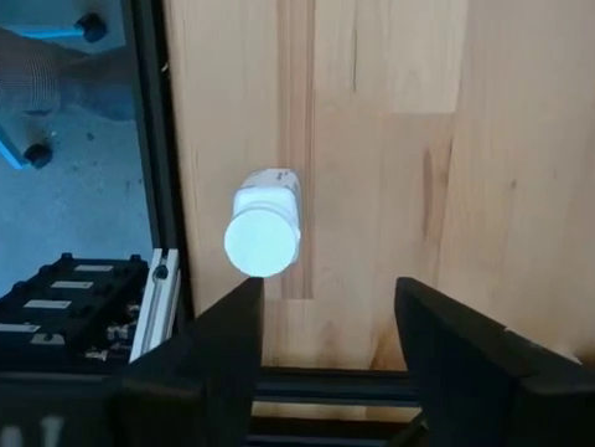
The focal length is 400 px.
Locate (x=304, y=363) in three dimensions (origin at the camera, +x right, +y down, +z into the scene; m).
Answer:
(0.006, 0.119, 0.343)

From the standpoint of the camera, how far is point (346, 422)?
348mm

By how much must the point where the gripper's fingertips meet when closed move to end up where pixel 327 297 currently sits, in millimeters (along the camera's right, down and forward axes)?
(13, 40, 209)

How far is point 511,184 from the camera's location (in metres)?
0.274

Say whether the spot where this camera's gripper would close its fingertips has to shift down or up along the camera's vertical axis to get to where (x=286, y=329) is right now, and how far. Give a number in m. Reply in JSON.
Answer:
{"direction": "down", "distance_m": 0.069}

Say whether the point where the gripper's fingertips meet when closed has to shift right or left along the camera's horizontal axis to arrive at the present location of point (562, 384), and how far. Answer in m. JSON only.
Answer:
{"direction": "right", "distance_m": 0.025}

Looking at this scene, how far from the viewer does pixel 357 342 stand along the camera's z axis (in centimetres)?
33.0

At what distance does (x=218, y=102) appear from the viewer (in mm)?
276

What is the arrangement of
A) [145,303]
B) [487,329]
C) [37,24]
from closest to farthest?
[487,329] → [145,303] → [37,24]

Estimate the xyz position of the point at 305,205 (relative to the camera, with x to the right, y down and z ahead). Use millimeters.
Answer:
(6, -13, 295)

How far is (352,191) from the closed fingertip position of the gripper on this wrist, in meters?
0.184

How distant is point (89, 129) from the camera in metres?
1.136

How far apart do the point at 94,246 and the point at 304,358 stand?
1.139m

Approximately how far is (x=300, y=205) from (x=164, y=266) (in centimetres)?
11.7

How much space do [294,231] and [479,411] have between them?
0.153 m

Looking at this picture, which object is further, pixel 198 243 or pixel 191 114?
pixel 198 243

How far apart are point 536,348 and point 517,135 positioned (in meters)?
0.236

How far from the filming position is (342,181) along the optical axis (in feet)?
0.935

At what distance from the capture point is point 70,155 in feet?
3.842

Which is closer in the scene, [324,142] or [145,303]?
[324,142]

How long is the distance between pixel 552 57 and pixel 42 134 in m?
1.284

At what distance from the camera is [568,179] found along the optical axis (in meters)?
0.269

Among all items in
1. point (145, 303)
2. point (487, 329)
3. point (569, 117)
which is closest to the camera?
point (487, 329)

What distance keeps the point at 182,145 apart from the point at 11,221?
1283 mm

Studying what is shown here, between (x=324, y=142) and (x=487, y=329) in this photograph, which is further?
(x=324, y=142)

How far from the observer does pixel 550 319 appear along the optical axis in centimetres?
30.5

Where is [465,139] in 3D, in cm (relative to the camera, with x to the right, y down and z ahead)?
(11.2, -5.6, 26.6)
